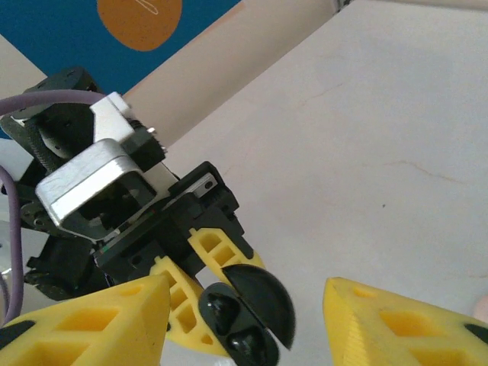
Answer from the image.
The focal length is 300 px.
By how much should the gripper move forward to bring its tips level with the case at column 229, row 338?
About 2.2 cm
What lateral offset do the fingertips have to make up to be aligned with the case at column 229, row 338?
Left by 0.7 cm
In the wrist camera's image, what's the vertical gap between the case at column 229, row 338 and the gripper's pointing direction?
Down by 5.4 cm
